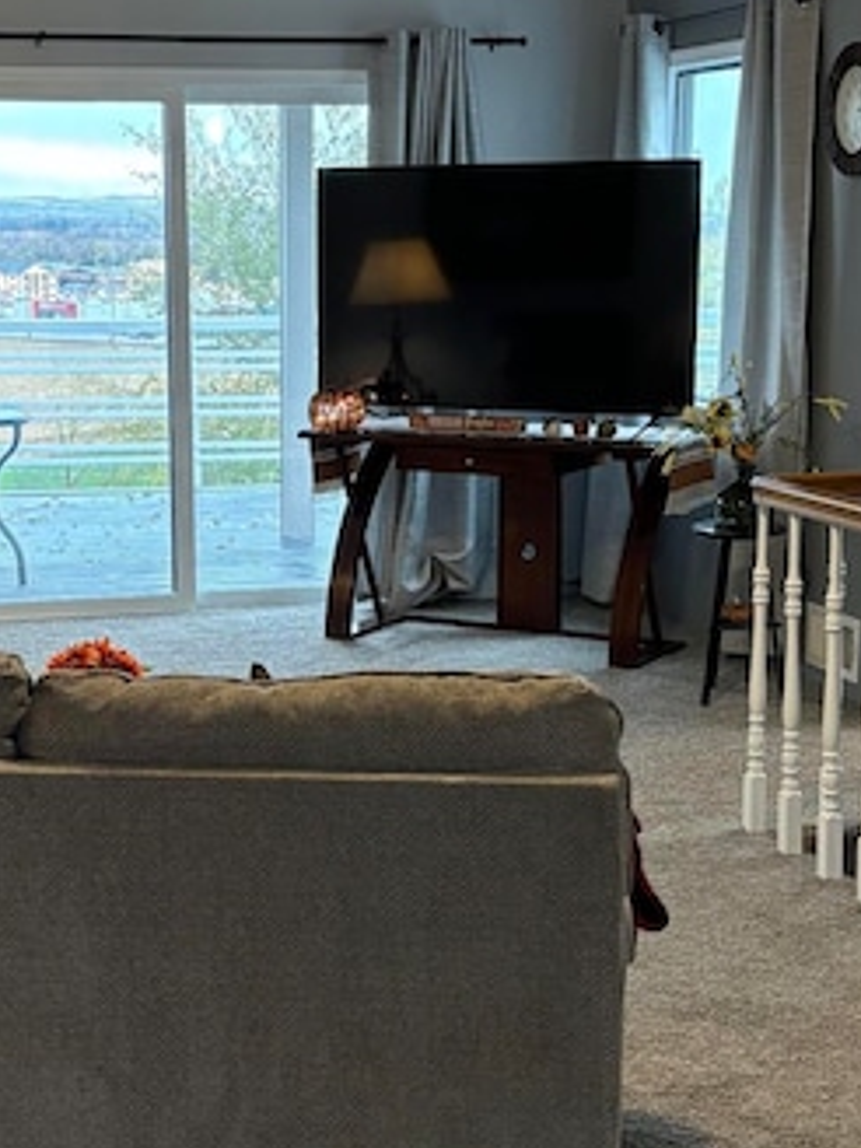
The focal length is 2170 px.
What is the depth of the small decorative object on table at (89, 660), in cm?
374.9
